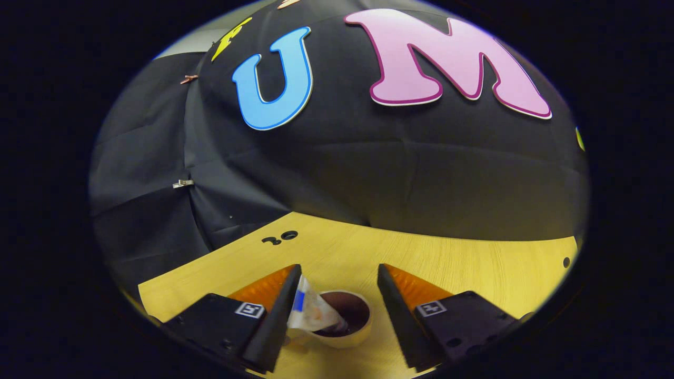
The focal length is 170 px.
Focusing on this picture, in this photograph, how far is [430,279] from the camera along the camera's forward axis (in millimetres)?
241

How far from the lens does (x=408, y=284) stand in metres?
0.096

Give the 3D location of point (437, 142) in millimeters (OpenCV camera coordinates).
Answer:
(176, -103, 246)

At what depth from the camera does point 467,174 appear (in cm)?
24.5

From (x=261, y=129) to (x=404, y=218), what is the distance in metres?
0.470

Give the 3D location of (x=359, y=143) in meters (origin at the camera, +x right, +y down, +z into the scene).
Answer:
(0.046, -0.116, 0.328)

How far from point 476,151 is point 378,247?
31.5 centimetres

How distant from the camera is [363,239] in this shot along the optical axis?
420 mm

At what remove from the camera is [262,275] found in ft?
1.006

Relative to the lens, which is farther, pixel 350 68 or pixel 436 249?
pixel 436 249

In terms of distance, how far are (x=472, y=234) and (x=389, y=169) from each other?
0.912ft

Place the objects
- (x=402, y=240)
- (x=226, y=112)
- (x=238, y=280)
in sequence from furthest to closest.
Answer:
(x=226, y=112)
(x=402, y=240)
(x=238, y=280)

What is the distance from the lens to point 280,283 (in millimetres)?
102

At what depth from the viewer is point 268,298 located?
0.263 feet

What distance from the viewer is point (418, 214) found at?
35.8 centimetres

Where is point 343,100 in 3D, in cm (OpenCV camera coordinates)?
(1.1, -20.9, 28.7)

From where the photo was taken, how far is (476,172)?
0.233 m

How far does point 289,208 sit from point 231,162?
0.341 m

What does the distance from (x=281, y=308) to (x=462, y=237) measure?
425 millimetres

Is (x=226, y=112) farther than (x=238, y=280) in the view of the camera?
Yes

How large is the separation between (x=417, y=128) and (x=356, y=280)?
1.094 feet

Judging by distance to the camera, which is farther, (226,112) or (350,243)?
(226,112)

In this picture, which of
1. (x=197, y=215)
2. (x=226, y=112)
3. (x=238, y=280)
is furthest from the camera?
(x=197, y=215)
